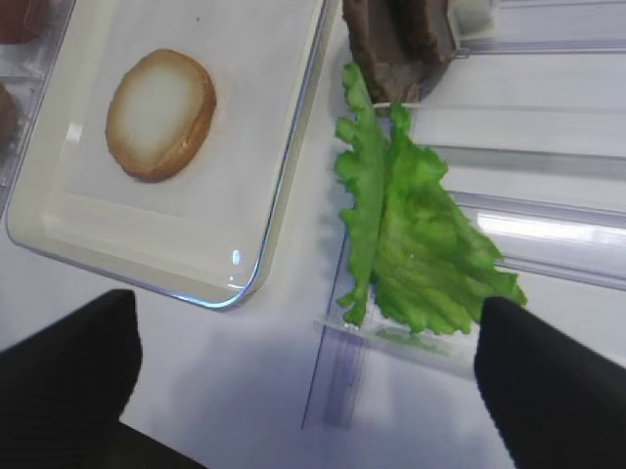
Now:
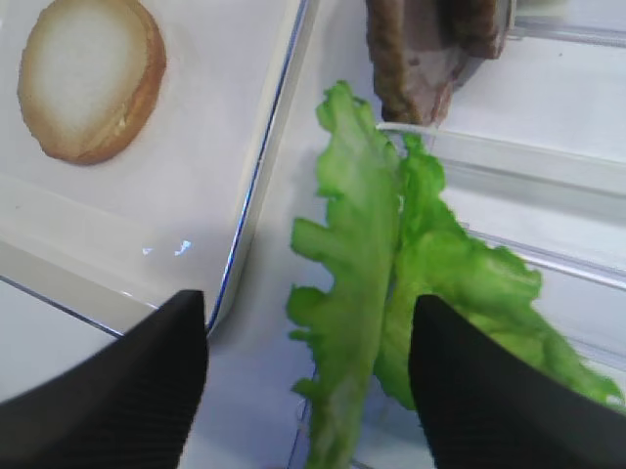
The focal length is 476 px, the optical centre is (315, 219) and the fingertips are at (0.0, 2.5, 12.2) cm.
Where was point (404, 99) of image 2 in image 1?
[378, 85]
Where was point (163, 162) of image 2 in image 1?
[215, 172]
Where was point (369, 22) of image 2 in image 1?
[350, 36]
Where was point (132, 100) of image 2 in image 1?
[192, 127]
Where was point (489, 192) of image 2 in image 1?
[455, 163]
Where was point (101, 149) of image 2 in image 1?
[169, 164]
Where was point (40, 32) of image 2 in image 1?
[123, 89]
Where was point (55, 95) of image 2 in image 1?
[133, 130]
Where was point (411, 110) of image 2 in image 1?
[384, 95]
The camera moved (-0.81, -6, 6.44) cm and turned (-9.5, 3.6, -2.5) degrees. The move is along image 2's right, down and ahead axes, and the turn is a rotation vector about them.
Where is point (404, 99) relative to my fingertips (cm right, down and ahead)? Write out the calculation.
Match in image 1: (378, 85)
Lens distortion: small
With the camera's turn undone = (378, 85) rotated by (9.5, -3.6, 2.5) degrees = (359, -1)
Parallax in y = -1 - 99 = -100 px
Pixels from centre = -1 - 219 = -220 px
Depth = (focal length · move down - pixels from centre · move ahead) / parallax = (476 · (-6) - (-220) · 6.44) / (-100) = (-2856 - (-1416.8)) / (-100) = -1439.2 / (-100) = 14.4 cm
Right of the camera = (x - centre x) · depth / focal length = (404 - 315) · 14.4 / 476 = 2.7 cm
Down from the camera = (y - centre y) · depth / focal length = (99 - 219) · 14.4 / 476 = -3.6 cm
From the fingertips = (right, down, depth) - fingertips = (2.7, -3.6, 14.4) - (0.0, 2.5, 12.2) = (2.7, -6.1, 2.2) cm
Would closing now pinch that exact spot? no
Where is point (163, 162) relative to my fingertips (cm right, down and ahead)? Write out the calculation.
Match in image 1: (215, 172)
Lens distortion: small
With the camera's turn undone = (215, 172) rotated by (9.5, -3.6, 2.5) degrees = (184, 84)
Parallax in y = 84 - 162 = -78 px
Pixels from centre = 84 - 219 = -135 px
Depth = (focal length · move down - pixels from centre · move ahead) / parallax = (476 · (-6) - (-135) · 6.44) / (-78) = (-2856 - (-869.4)) / (-78) = -1986.6 / (-78) = 25.5 cm
Right of the camera = (x - centre x) · depth / focal length = (163 - 315) · 25.5 / 476 = -8.1 cm
Down from the camera = (y - centre y) · depth / focal length = (162 - 219) · 25.5 / 476 = -3.1 cm
From the fingertips = (right, down, depth) - fingertips = (-8.1, -3.1, 25.5) - (0.0, 2.5, 12.2) = (-8.1, -5.6, 13.3) cm
Would closing now pinch that exact spot? no
